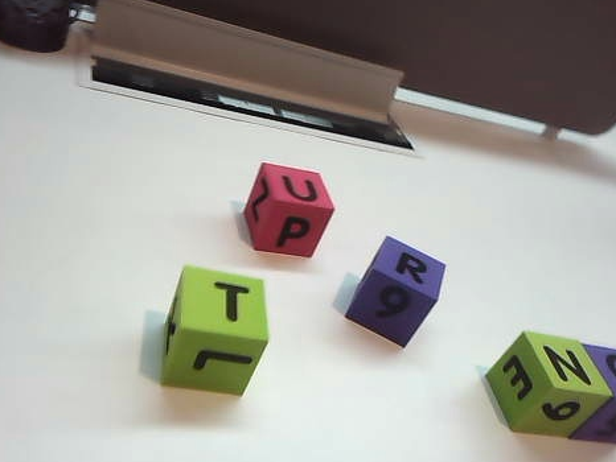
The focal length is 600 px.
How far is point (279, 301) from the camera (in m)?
0.435
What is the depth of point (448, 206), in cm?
64.7
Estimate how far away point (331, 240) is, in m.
0.519
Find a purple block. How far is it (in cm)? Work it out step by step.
Location: (395, 295)
Opposite edges: (378, 332), (418, 251)
Apparent size = sqrt((418 - 378)**2 + (332 - 251)**2) = 90 px
True size ~ 6.7 cm
Distance from the camera = focal length * true size / apparent size = 600 * 6.7 / 90 = 44.7 cm
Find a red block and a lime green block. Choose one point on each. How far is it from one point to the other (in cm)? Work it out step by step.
Red block: pixel (290, 207), depth ~ 45.0 cm
Lime green block: pixel (217, 324), depth ~ 32.5 cm
Difference in the image plane ~ 8.8 cm
Depth difference = 45.0 - 32.5 = 12.5 cm
Straight-line distance = sqrt(difference in the image plane**2 + depth difference**2) = sqrt(8.8**2 + 12.5**2) = 15.3 cm
